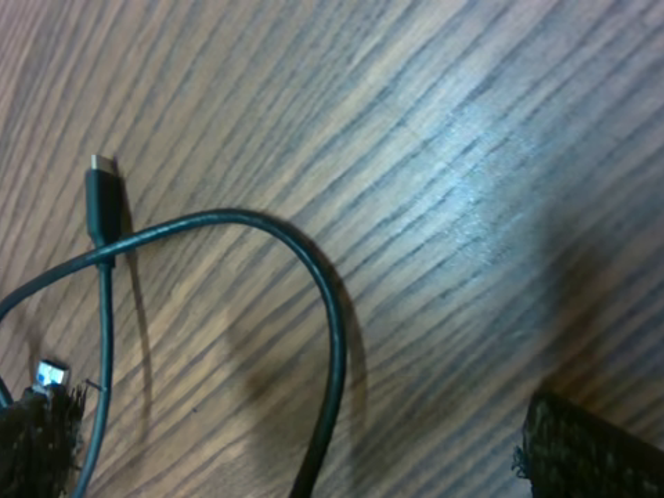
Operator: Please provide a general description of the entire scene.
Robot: A dark cable lies in a loop on a brown surface with a striped wood grain, with connectors visible towards the left side. Light reflects off the surface at the upper right, and dark gripper fingers appear at the two lower corners.
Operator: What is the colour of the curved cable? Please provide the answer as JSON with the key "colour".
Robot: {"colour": "black"}
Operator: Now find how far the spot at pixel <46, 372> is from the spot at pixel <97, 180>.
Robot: 9.0 cm or so.
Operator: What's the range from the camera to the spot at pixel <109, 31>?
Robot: It's roughly 15.9 cm from the lens.
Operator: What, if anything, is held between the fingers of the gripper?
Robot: Nothing appears to be held.
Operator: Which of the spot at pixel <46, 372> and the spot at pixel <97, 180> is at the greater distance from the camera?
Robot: Farther: the spot at pixel <46, 372>
